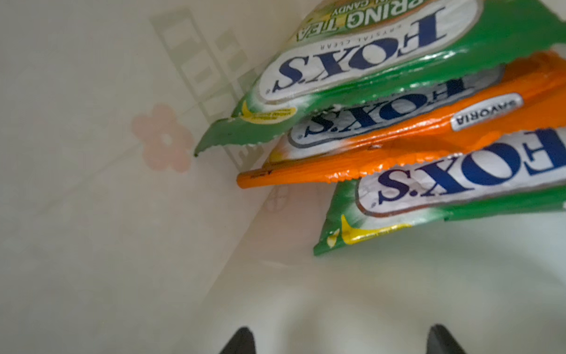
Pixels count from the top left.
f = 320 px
Okay, how far behind the surface at (27, 117) does the surface at (253, 2) sit? Round it.
About 8 centimeters

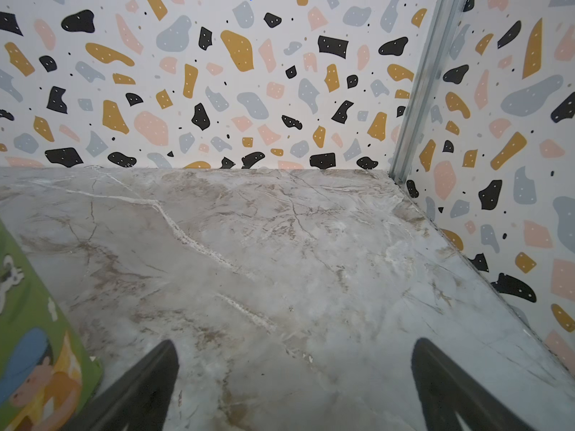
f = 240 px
Okay, how far behind the surface at (98, 290) does the surface at (497, 267) sit? Round it.
About 8 centimeters

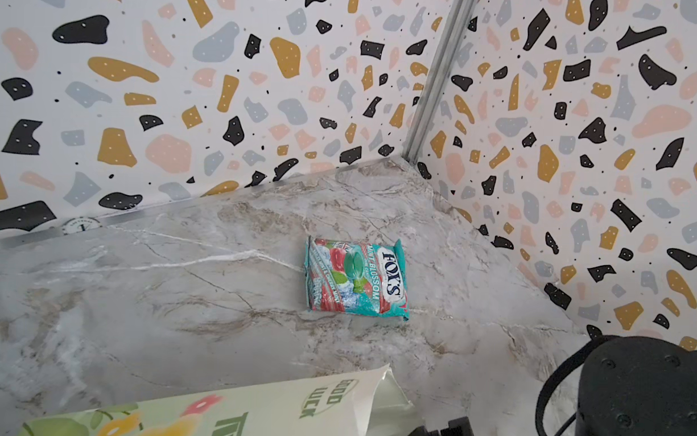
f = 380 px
Okay, how far behind the surface at (469, 385) does the surface at (283, 136) sit? Round it.
About 21 centimeters

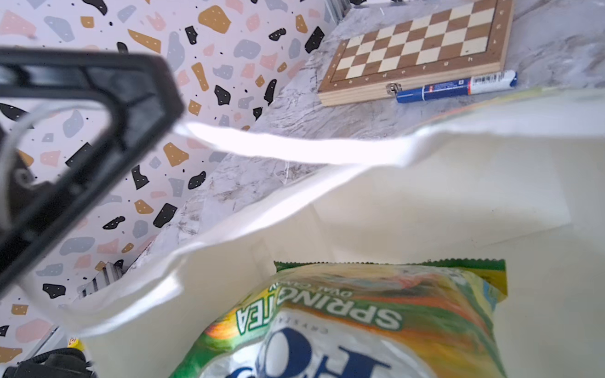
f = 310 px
Okay, how far behind the surface at (280, 332) does the surface at (448, 41) sit? Round it.
About 36 centimeters

